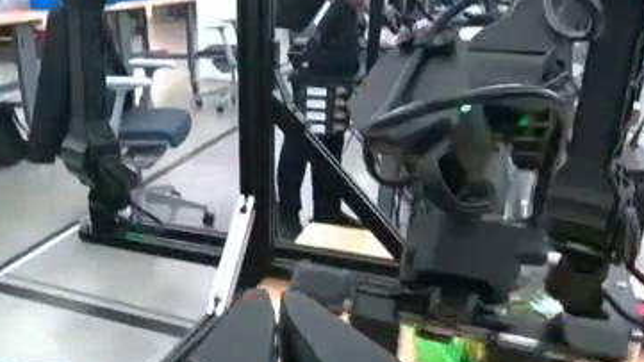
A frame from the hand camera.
depth from camera for the spot at (38,273) Estimated at 2.37 m.
Work out how far the spot at (13,22) is from the camera's viewpoint. It's roughly 3.45 m from the lens.
Distance of the spot at (179,307) from the lens? I'd say 2.19 m.
Camera distance of the spot at (72,312)? 2.10 m.
Estimate how far the spot at (193,209) lies from the spot at (74,229) in the physical scene. They're about 0.63 m apart.
Determine whether the spot at (74,229) is positioned at a distance of less than 1.4 m from the camera. no
